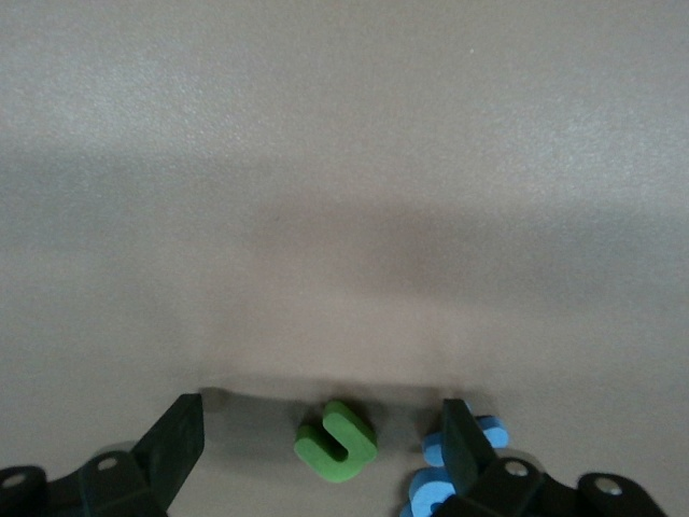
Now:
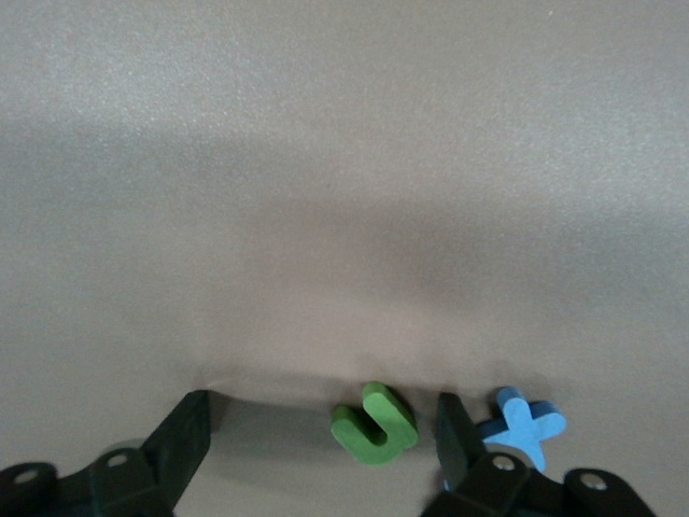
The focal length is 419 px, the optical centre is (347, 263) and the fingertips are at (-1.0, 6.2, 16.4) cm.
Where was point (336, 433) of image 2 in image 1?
[299, 451]
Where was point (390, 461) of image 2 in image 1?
[353, 476]
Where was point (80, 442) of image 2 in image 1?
[69, 445]
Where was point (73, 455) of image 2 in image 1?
[63, 458]
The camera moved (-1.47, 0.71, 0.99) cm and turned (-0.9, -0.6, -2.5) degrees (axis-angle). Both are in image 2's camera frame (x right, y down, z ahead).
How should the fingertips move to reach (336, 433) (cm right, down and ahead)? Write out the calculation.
In image 1: (299, 451)
Lens distortion: small
With the camera's turn undone = (299, 451) rotated by (0.9, 0.6, 2.5) degrees = (296, 441)
Disparity in x = 296 - 336 = -40 px
Pixels from centre = 296 - 347 = -51 px
Depth = (focal length × move right - pixels from centre × move ahead) / disparity = (419 × (-1.47) - (-51) × 0.99) / (-40) = (-615.93 - (-50.49)) / (-40) = -565.44 / (-40) = 14.1 cm
Right of the camera = (x - centre x) × depth / focal length = (336 - 347) × 14.1 / 419 = -0.4 cm
Down from the camera = (y - centre y) × depth / focal length = (433 - 263) × 14.1 / 419 = 5.7 cm
From the fingertips = (right, down, depth) - fingertips = (-0.4, 5.7, 14.1) - (-1.0, 6.2, 16.4) = (0.6, -0.5, -2.3) cm
Between the fingers? yes
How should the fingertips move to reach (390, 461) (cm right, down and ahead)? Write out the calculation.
In image 1: (353, 476)
Lens distortion: small
With the camera's turn undone = (353, 476) rotated by (0.9, 0.6, 2.5) degrees = (348, 468)
Disparity in x = 348 - 390 = -42 px
Pixels from centre = 348 - 347 = 1 px
Depth = (focal length × move right - pixels from centre × move ahead) / disparity = (419 × (-1.47) - 1 × 0.99) / (-42) = (-615.93 - 0.99) / (-42) = -616.92 / (-42) = 14.7 cm
Right of the camera = (x - centre x) × depth / focal length = (390 - 347) × 14.7 / 419 = 1.5 cm
Down from the camera = (y - centre y) × depth / focal length = (461 - 263) × 14.7 / 419 = 6.9 cm
From the fingertips = (right, down, depth) - fingertips = (1.5, 6.9, 14.7) - (-1.0, 6.2, 16.4) = (2.5, 0.7, -1.7) cm
Between the fingers? maybe
